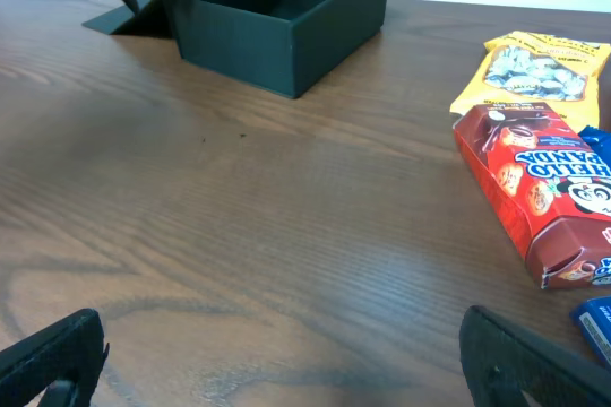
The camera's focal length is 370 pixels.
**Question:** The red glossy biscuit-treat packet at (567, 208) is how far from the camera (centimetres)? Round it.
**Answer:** 21 cm

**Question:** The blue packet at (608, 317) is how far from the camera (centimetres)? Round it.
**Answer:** 19 cm

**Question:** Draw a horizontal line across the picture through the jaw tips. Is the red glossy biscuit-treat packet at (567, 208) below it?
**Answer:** No

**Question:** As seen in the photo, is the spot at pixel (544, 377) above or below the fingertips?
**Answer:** Below

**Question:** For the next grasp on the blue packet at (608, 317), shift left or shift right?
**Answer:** Right

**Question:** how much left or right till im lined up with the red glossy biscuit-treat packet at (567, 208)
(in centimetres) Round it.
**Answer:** 17 cm right

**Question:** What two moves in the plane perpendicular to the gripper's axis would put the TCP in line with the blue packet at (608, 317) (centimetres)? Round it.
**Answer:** 17 cm right, 6 cm down

